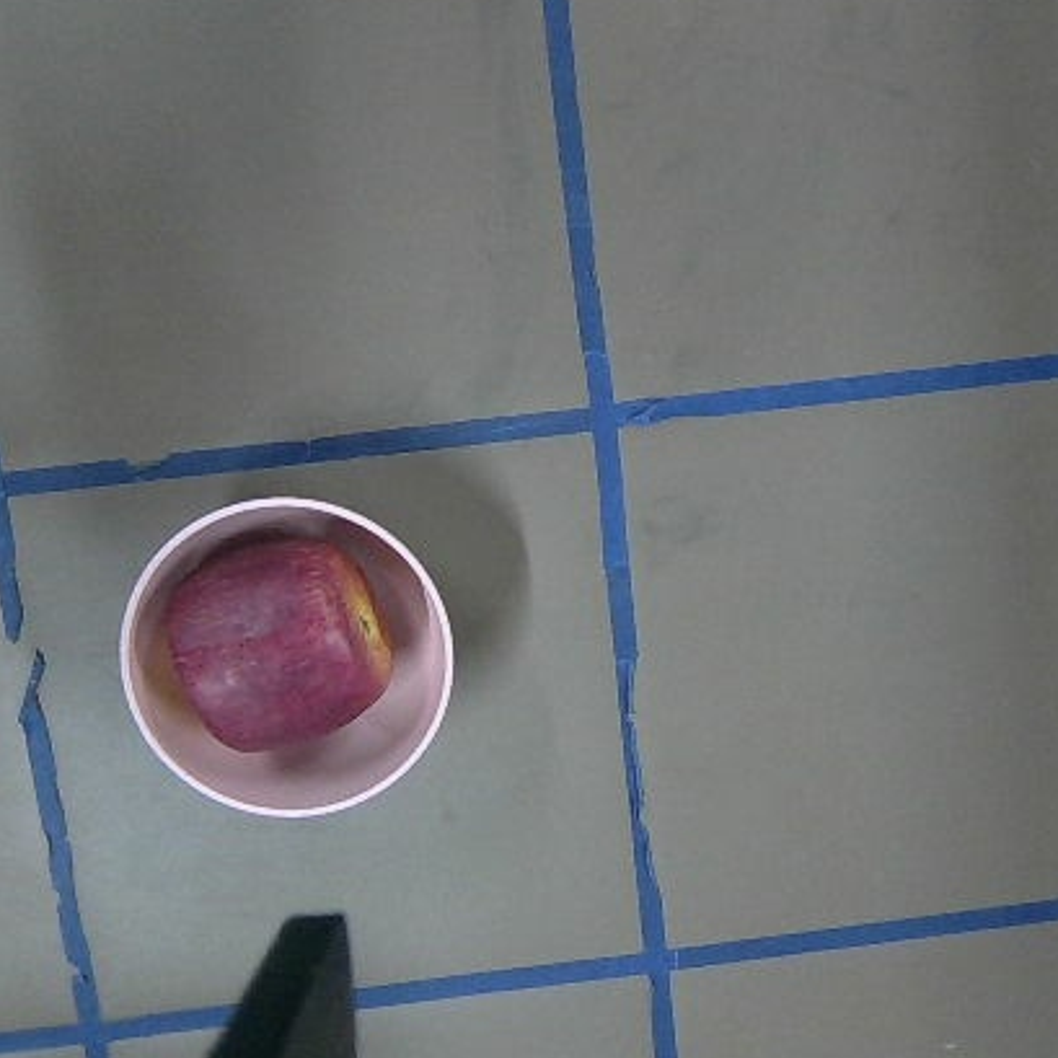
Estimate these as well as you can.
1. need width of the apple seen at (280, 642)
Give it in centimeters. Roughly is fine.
Looks like 7 centimeters.
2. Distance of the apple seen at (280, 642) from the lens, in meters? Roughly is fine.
Maybe 0.43 meters.
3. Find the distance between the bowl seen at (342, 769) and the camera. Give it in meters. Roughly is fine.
Looks like 0.46 meters.
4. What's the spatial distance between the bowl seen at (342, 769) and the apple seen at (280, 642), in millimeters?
Approximately 60 millimeters.
